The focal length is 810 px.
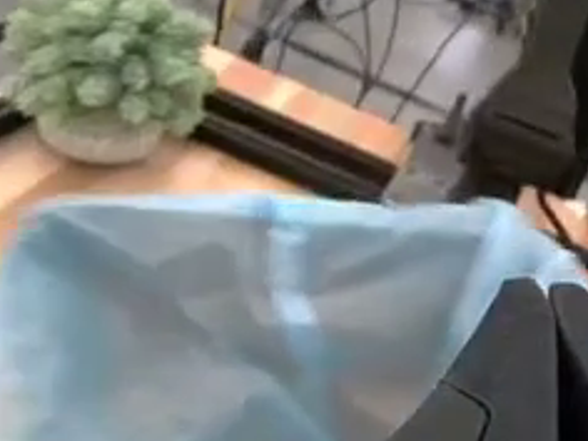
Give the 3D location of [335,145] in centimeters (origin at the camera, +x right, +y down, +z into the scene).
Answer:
(4.1, -7.1, 77.5)

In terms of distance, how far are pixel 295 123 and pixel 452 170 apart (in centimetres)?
15.8

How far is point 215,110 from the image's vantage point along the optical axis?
0.783 metres

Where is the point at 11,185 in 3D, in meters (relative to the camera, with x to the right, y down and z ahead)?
(-0.198, -0.026, 0.642)

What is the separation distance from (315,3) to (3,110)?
2.340m

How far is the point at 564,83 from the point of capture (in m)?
0.631

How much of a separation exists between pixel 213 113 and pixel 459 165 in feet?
0.763

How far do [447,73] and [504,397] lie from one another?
2995 mm

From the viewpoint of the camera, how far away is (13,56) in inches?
25.07

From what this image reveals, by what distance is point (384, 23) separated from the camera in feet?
10.289

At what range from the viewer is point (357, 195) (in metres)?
0.726

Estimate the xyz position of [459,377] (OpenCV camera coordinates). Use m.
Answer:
(0.016, 0.015, 0.075)

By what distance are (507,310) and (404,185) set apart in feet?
2.111

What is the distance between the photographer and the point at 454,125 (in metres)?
0.815

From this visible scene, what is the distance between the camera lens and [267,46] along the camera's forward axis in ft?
8.799

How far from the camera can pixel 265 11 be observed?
2.753 meters

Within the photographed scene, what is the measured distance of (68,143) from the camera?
63.6 cm

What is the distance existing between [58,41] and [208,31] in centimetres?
11.2
